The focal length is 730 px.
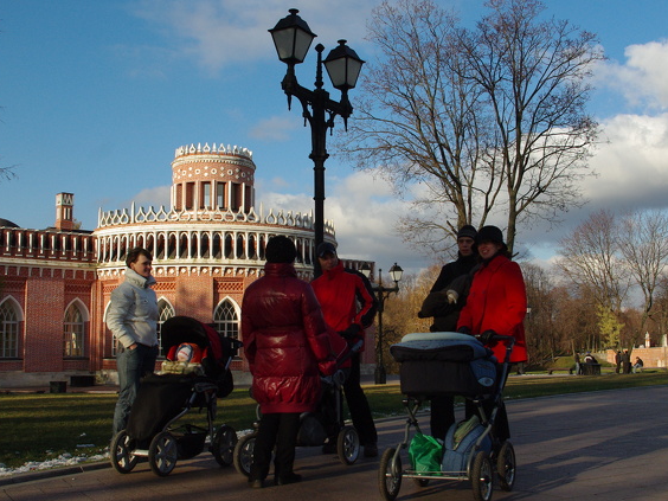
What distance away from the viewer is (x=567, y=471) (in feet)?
20.6

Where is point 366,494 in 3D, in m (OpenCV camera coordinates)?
(0.25, 1.88, 5.57)

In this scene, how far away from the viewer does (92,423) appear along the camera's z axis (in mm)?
11018

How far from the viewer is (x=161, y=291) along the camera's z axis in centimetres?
3960

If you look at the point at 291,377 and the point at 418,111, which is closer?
the point at 291,377

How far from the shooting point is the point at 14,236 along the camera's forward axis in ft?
135

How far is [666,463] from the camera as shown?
6.53m

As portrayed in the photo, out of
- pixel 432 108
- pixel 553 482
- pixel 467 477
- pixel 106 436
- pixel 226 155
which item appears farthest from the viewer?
pixel 226 155

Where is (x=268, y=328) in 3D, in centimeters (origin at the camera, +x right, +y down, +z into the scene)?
(-53, 63, 582)

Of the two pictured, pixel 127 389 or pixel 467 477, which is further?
pixel 127 389

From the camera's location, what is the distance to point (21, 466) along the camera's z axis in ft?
22.8

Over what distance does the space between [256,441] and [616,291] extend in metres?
50.5

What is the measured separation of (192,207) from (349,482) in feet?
124

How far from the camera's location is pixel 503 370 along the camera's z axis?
216 inches

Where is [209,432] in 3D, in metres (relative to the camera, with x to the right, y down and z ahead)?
(-1.21, 1.76, 7.00)

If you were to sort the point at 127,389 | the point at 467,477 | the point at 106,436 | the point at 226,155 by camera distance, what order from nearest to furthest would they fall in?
1. the point at 467,477
2. the point at 127,389
3. the point at 106,436
4. the point at 226,155

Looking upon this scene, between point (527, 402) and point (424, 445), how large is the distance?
916 cm

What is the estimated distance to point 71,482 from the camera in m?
6.22

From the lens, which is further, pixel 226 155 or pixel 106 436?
pixel 226 155

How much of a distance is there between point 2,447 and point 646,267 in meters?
49.9

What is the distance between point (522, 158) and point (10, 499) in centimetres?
2014

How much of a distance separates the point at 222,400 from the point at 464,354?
13.2 meters

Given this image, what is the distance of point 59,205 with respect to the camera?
165 feet
